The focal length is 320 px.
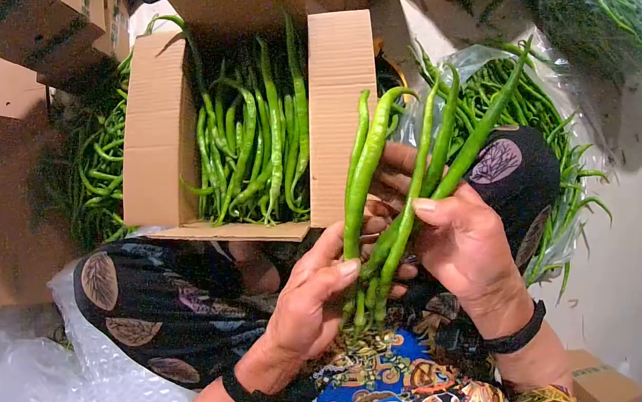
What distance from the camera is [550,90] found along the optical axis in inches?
25.16

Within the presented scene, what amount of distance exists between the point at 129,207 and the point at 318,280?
300 mm

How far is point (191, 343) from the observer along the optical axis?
338mm

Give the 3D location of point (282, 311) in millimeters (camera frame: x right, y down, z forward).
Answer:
(-31, 93, 256)

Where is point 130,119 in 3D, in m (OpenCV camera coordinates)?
(-0.268, -0.115, 0.383)

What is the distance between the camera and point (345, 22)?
14.85 inches

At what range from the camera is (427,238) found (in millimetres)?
264

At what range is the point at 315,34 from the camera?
0.388 m

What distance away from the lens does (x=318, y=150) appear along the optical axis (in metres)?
0.389

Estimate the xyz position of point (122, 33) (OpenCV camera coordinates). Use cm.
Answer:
(-53.6, -46.0, 65.8)

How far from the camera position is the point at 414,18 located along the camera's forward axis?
0.672 metres

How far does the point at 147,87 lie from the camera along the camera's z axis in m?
0.386

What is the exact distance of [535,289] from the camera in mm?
675
